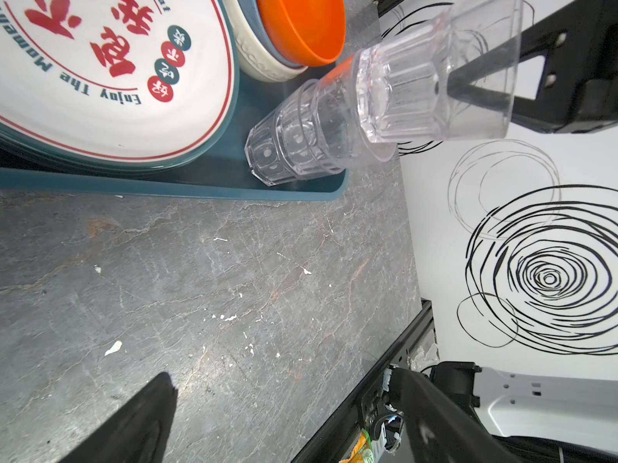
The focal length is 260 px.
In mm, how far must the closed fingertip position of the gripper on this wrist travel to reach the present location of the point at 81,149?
165

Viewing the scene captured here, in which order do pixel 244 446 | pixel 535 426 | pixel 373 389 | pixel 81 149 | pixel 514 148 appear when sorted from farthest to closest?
pixel 514 148 > pixel 373 389 > pixel 535 426 > pixel 244 446 > pixel 81 149

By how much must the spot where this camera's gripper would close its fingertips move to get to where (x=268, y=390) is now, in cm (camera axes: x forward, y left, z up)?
(18.4, 3.7, -11.0)

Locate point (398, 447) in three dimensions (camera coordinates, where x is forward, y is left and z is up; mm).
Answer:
(471, -158, -361)

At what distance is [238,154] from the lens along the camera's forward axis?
0.277m

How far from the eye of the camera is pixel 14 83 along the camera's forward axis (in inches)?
5.12

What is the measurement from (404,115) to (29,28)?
23.5 centimetres

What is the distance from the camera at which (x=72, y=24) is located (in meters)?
0.155

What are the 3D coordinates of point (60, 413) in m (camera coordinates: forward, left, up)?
(0.150, 0.158, -0.108)

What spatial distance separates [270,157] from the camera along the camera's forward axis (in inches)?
10.28

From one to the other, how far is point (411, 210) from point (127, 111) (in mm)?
668

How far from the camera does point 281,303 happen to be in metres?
0.306

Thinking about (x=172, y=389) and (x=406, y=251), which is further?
(x=406, y=251)

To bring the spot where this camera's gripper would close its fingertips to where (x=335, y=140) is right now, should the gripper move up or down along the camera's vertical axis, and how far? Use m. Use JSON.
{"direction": "up", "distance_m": 0.121}

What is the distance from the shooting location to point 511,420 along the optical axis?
32.8 centimetres

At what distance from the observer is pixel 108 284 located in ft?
0.581

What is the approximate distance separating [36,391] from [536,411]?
18.58 inches

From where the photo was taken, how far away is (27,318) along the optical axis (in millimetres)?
144

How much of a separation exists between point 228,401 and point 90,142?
0.751ft

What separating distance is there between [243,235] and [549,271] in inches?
25.10

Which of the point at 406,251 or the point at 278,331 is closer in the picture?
the point at 278,331

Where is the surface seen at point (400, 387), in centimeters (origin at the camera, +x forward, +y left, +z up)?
(43.5, -14.8, -24.0)

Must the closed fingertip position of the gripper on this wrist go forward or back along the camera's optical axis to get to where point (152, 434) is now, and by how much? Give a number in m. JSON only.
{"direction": "back", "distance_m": 0.017}

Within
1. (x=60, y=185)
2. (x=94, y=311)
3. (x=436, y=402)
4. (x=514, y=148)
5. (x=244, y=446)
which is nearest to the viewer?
(x=436, y=402)

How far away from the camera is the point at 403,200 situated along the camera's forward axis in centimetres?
64.4

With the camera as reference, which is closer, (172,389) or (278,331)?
(172,389)

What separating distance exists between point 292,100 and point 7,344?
0.253m
